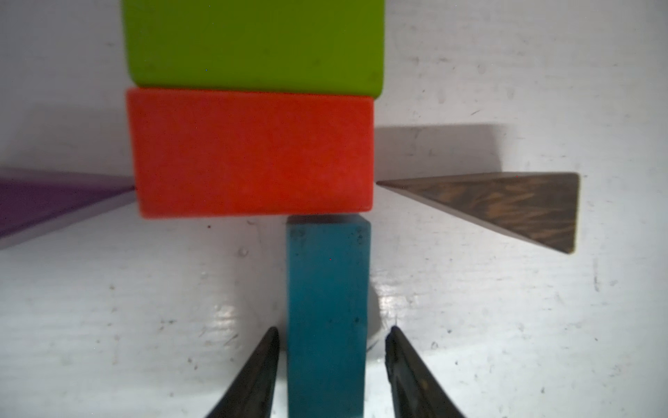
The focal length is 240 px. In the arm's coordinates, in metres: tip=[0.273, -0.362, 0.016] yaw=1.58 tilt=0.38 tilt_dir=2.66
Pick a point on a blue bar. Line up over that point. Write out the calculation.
Blue bar: at (327, 289)
Going straight down, the gripper lands at: (332, 337)
Gap right in the picture ≈ -0.005 m
Gap up in the picture ≈ 0.026 m
Picture right, in the arm's axes = (cos(yaw), sin(yaw)) = (cos(1.58), sin(1.58)) = (-0.009, 1.000)
Picture up, in the arm's axes = (-sin(yaw), cos(yaw)) = (-1.000, -0.009)
Move = gap right × picture right + gap up × picture up = -0.005 × (-0.009, 1.000) + 0.026 × (-1.000, -0.009) = (-0.026, -0.005) m
Target = tip + move = (0.273, -0.362) + (-0.026, -0.005) = (0.247, -0.367) m
Length of the move = √((-0.026)² + (-0.005)²) = 0.026 m
Lined up to begin with (within 0.02 m)? 0.026 ≥ 0.02, so no
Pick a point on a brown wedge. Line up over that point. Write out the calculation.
Brown wedge: at (506, 206)
Going straight down, the gripper lands at: (332, 337)
Gap right in the picture ≈ 0.049 m
Gap up in the picture ≈ 0.052 m
Picture right, in the arm's axes = (cos(yaw), sin(yaw)) = (cos(1.58), sin(1.58)) = (-0.009, 1.000)
Picture up, in the arm's axes = (-sin(yaw), cos(yaw)) = (-1.000, -0.009)
Move = gap right × picture right + gap up × picture up = 0.049 × (-0.009, 1.000) + 0.052 × (-1.000, -0.009) = (-0.052, 0.049) m
Target = tip + move = (0.273, -0.362) + (-0.052, 0.049) = (0.221, -0.313) m
Length of the move = √((-0.052)² + 0.049²) = 0.071 m
Lined up to begin with (within 0.02 m)? 0.071 ≥ 0.02, so no
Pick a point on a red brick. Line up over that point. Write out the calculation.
Red brick: at (249, 152)
Going straight down, the gripper lands at: (332, 337)
Gap right in the picture ≈ -0.025 m
Gap up in the picture ≈ 0.067 m
Picture right, in the arm's axes = (cos(yaw), sin(yaw)) = (cos(1.58), sin(1.58)) = (-0.009, 1.000)
Picture up, in the arm's axes = (-sin(yaw), cos(yaw)) = (-1.000, -0.009)
Move = gap right × picture right + gap up × picture up = -0.025 × (-0.009, 1.000) + 0.067 × (-1.000, -0.009) = (-0.067, -0.026) m
Target = tip + move = (0.273, -0.362) + (-0.067, -0.026) = (0.206, -0.388) m
Length of the move = √((-0.067)² + (-0.026)²) = 0.072 m
Lined up to begin with (within 0.02 m)? 0.072 ≥ 0.02, so no
